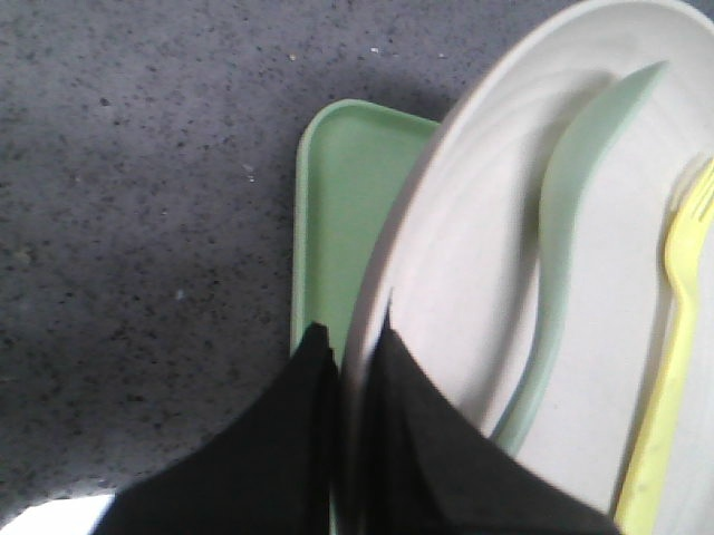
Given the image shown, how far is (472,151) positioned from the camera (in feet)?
0.514

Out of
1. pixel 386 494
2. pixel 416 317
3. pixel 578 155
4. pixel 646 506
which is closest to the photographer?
pixel 386 494

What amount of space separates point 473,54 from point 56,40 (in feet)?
0.767

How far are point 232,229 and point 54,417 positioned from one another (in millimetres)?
93

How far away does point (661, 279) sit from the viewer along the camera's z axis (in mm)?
216

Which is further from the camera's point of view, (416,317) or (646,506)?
(646,506)

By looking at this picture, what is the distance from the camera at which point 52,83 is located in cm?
20.3

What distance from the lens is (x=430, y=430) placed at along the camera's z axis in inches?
3.08

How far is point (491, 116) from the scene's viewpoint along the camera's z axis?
0.156m

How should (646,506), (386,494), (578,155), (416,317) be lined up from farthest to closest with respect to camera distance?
(646,506), (578,155), (416,317), (386,494)

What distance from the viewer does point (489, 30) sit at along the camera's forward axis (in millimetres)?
357

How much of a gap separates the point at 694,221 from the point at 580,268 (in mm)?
61

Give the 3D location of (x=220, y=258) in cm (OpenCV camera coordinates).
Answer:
(-5.7, 0.6, 22.6)

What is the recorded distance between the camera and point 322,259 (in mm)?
251

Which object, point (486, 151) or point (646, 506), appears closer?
point (486, 151)

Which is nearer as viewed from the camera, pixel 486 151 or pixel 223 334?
pixel 486 151

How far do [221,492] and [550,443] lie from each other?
0.158m

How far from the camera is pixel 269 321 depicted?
234 millimetres

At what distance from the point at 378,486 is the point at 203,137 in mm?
179

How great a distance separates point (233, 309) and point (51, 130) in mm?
94

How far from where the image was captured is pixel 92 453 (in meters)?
0.188

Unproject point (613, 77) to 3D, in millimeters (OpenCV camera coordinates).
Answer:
(83, -54, 180)

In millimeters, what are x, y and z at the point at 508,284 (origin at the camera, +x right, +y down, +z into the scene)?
(48, 13, 175)
